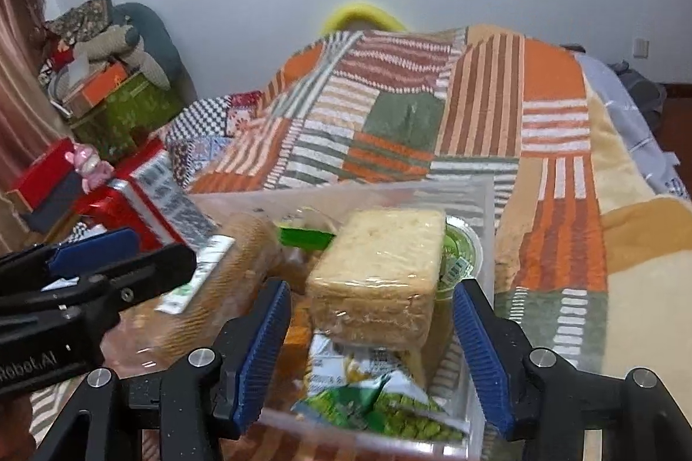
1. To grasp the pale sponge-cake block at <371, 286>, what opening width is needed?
55 mm
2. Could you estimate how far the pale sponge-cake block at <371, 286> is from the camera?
148 mm
